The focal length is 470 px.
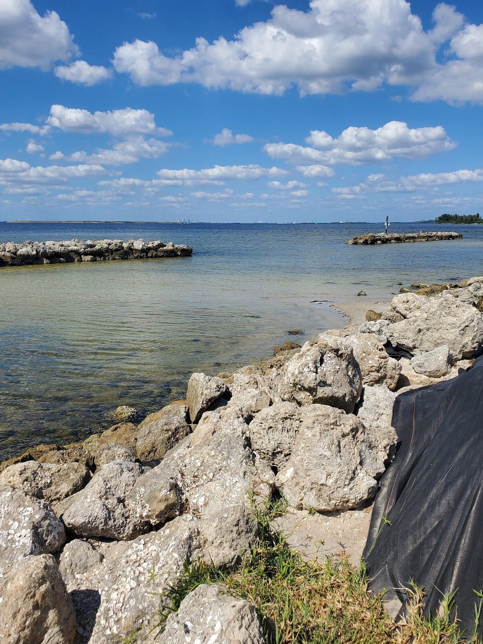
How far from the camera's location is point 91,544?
397cm

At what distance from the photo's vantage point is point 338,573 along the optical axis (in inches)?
132

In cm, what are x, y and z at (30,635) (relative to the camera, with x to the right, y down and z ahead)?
(-128, 191, 285)

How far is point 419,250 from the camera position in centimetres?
5147

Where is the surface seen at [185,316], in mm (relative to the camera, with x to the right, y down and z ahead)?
(-1908, -197, 15914)

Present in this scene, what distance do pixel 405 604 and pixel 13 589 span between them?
2.48 metres

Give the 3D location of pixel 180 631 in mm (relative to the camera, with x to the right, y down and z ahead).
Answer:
(-333, 1699, 2575)

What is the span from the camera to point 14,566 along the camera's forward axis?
10.2 ft

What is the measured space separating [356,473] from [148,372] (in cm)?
657

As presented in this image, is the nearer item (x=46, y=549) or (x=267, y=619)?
(x=267, y=619)

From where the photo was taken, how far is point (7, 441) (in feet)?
23.0

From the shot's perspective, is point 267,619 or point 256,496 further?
point 256,496

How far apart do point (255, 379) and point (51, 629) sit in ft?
11.9

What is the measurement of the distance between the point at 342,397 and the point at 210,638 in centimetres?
284

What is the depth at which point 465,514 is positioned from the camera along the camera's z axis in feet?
10.3

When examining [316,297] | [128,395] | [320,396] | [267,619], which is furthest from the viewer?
[316,297]

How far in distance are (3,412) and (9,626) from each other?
5725 millimetres

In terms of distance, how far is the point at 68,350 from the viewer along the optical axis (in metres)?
11.5

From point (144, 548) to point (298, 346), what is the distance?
28.3ft

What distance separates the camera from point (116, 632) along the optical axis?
119 inches

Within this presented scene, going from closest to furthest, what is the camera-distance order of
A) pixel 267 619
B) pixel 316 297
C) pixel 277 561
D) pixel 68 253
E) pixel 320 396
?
pixel 267 619
pixel 277 561
pixel 320 396
pixel 316 297
pixel 68 253

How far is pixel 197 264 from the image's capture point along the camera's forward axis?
37208 millimetres

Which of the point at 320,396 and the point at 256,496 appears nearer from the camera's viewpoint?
the point at 256,496
